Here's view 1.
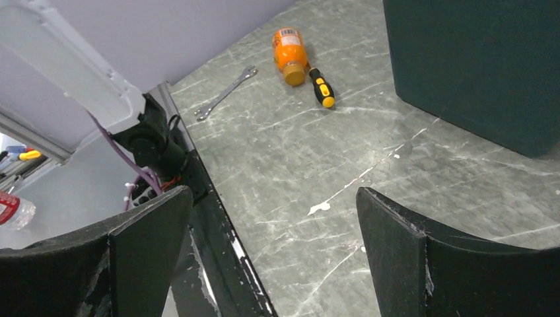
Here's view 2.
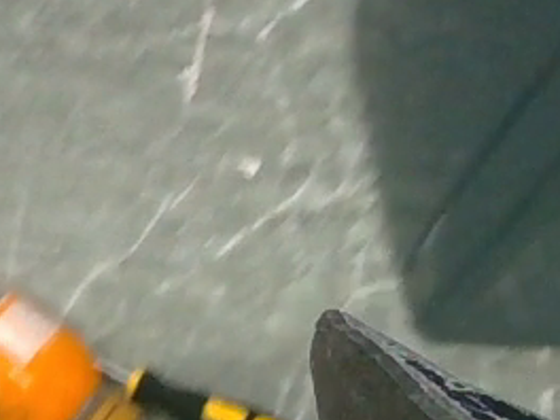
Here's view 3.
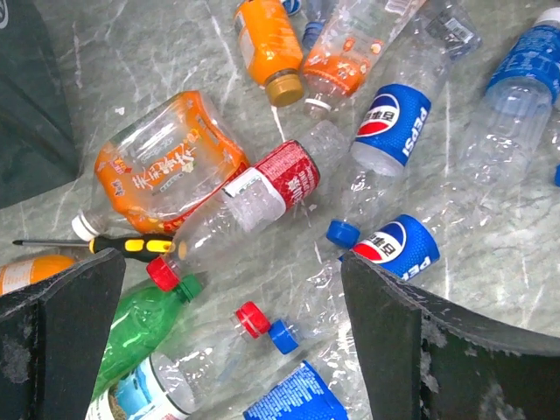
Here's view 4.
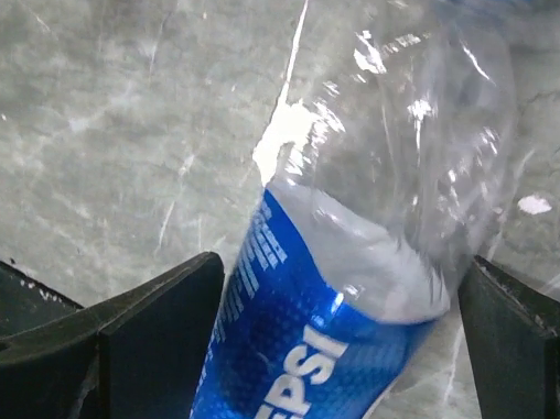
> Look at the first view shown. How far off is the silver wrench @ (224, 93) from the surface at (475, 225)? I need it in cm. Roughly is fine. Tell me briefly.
Around 51 cm.
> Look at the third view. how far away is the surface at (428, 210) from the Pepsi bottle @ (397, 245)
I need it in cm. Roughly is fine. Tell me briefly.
My estimate is 6 cm.
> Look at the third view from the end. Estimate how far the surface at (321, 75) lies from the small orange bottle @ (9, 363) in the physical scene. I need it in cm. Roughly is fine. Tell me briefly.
About 32 cm apart.
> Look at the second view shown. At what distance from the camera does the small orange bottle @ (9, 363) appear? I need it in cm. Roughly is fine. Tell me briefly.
About 43 cm from the camera.
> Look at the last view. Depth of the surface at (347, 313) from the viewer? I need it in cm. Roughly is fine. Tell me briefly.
11 cm or so.
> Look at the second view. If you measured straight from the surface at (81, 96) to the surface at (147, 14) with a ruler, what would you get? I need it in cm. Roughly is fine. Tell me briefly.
About 9 cm, straight-line.
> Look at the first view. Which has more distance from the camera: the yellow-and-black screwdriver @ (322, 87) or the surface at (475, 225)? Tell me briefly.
It would be the yellow-and-black screwdriver @ (322, 87).
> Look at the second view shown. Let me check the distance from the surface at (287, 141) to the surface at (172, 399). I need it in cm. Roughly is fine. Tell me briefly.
The distance is about 20 cm.
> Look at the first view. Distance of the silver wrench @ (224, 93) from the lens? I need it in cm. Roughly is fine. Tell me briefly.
About 62 cm from the camera.
